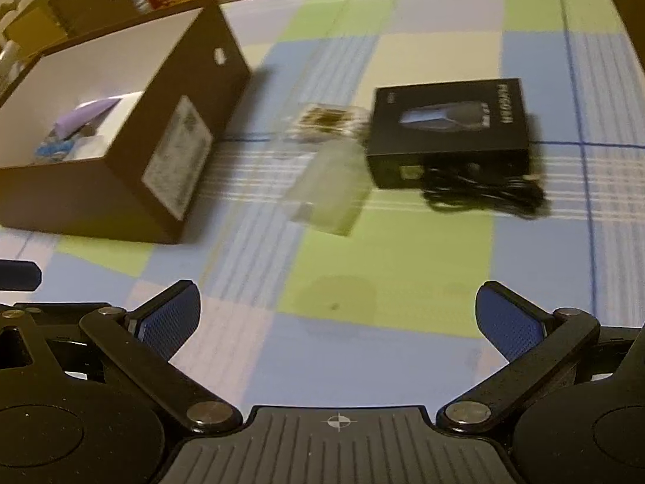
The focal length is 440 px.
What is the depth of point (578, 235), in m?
0.283
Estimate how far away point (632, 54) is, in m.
0.377
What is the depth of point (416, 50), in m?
0.468
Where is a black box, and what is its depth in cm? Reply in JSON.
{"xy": [465, 121], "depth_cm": 32.4}
